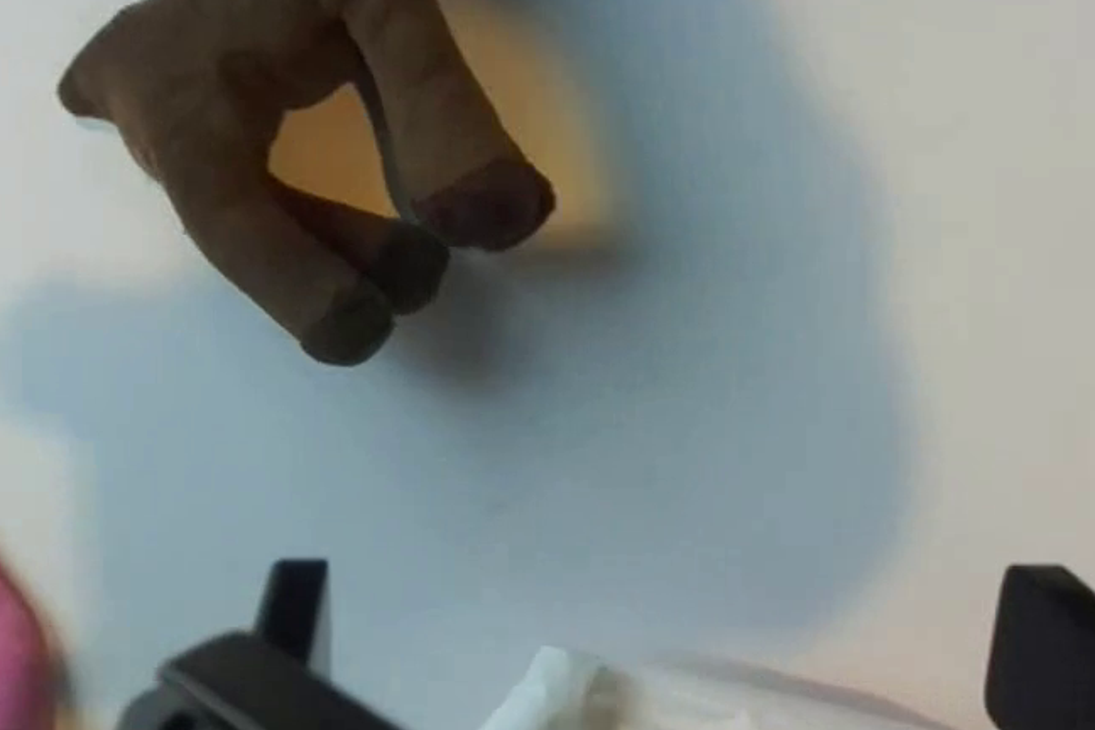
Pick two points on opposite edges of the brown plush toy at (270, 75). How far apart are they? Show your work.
Real size ~ 9.2 cm
Edges: (123, 140), (436, 3)
Apparent size = sqrt((436 - 123)**2 + (140 - 3)**2) = 342 px
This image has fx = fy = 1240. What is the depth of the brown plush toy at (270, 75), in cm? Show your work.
Distance from the camera = focal length * real size / apparent size = 1240 * 9.2 / 342 = 33.4 cm
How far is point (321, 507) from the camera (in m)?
0.387
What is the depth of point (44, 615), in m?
0.390
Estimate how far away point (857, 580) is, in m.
0.389
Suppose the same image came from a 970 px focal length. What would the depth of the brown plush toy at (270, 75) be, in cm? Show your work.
Distance from the camera = focal length * real size / apparent size = 970 * 9.2 / 342 = 26.1 cm
